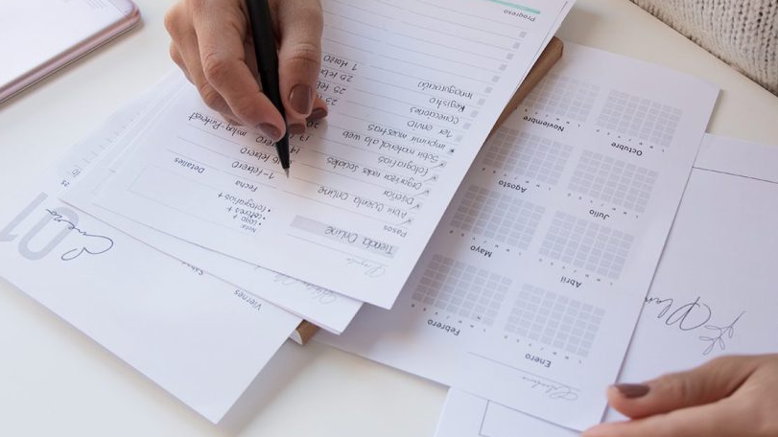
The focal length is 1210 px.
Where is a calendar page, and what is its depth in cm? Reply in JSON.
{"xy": [552, 242], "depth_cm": 69.7}
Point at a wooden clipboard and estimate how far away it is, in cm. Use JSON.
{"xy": [512, 104], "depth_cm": 75.7}
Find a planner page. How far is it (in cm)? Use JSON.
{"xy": [375, 123], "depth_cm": 74.2}
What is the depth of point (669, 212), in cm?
70.9
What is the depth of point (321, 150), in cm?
73.0
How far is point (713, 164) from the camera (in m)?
0.730
